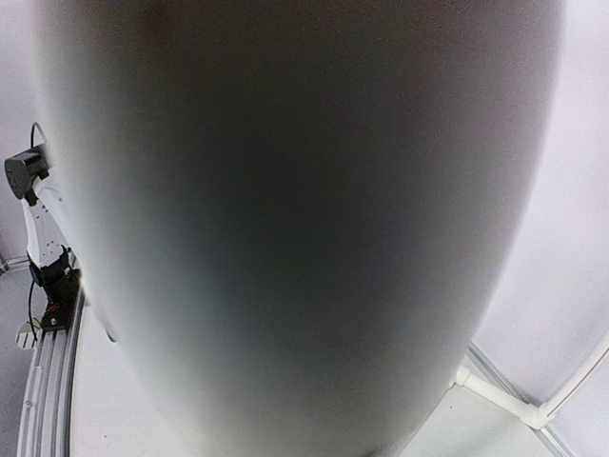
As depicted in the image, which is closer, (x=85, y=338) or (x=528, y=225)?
(x=528, y=225)

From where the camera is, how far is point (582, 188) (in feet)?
1.067

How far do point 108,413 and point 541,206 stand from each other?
741 millimetres

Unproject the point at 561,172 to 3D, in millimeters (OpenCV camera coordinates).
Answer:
(372, -80, 354)

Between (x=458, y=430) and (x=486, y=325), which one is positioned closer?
(x=458, y=430)

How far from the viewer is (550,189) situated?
14.95 inches

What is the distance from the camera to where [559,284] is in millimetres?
382

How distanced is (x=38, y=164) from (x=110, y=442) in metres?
0.400

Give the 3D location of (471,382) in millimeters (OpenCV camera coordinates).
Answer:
(293, 257, 459)

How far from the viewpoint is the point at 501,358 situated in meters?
0.484

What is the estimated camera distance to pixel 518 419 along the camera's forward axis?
15.24 inches

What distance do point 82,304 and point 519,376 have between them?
0.866 metres

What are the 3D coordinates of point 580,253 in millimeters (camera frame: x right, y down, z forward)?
(400, 34, 343)

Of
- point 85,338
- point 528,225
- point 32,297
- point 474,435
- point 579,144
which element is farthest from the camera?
point 32,297

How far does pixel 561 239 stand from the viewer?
37.3cm

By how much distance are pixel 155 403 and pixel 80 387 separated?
0.498ft

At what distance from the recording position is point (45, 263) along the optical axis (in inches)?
20.83

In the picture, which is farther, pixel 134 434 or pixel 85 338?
pixel 85 338

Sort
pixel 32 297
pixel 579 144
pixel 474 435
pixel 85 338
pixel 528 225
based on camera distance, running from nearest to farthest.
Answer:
pixel 579 144, pixel 474 435, pixel 528 225, pixel 85 338, pixel 32 297

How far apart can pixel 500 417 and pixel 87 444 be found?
64.7 centimetres

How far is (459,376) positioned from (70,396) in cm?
66.0

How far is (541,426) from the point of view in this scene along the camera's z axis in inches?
14.43

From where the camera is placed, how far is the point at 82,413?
0.393 meters
